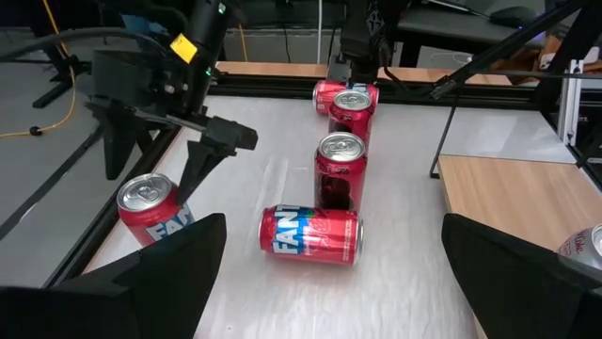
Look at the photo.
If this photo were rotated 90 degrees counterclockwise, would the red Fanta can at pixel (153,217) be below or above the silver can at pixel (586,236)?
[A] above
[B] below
B
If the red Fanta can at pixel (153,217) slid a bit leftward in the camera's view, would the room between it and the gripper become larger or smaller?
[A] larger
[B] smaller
A
